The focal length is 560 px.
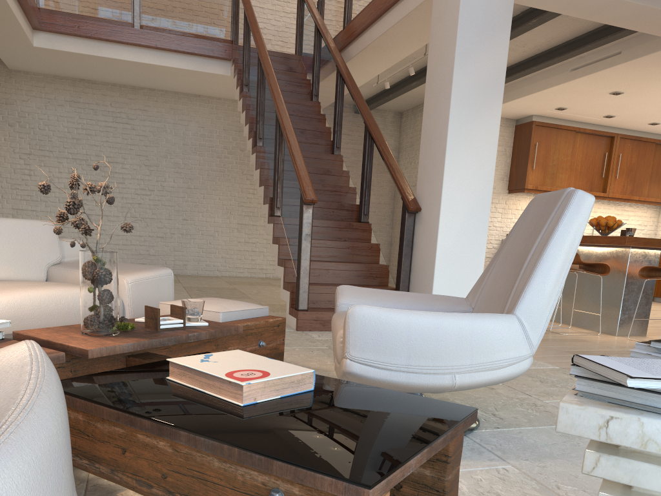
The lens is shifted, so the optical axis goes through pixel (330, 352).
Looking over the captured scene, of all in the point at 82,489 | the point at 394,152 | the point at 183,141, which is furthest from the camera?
the point at 394,152

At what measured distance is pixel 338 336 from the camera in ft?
6.95

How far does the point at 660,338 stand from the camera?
17.8ft

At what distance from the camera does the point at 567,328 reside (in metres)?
5.71

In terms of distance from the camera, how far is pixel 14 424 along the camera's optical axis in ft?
2.16

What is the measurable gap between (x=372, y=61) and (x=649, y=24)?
9.89 feet

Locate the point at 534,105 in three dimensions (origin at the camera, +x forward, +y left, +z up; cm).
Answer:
(816, -296, 358)

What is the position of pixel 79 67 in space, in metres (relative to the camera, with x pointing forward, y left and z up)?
(7.82, 3.49, 3.96)

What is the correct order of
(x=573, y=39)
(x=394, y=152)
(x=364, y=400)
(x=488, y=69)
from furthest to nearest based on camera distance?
(x=394, y=152), (x=573, y=39), (x=488, y=69), (x=364, y=400)

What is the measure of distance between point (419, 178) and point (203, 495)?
401cm

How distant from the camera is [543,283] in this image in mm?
2093

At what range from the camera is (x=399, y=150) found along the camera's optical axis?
400 inches

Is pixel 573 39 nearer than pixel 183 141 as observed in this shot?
Yes

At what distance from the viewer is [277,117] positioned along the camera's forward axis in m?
5.20

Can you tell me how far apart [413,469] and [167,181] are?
29.5 ft

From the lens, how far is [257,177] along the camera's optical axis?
6025 millimetres

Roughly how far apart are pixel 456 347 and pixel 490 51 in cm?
325

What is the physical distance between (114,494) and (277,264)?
3.80m

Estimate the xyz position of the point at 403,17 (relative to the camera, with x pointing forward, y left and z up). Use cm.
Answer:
(539, -70, 322)

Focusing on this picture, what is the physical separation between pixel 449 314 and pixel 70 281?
2365 mm

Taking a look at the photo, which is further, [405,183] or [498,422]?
[405,183]

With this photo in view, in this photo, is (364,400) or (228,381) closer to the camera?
(228,381)
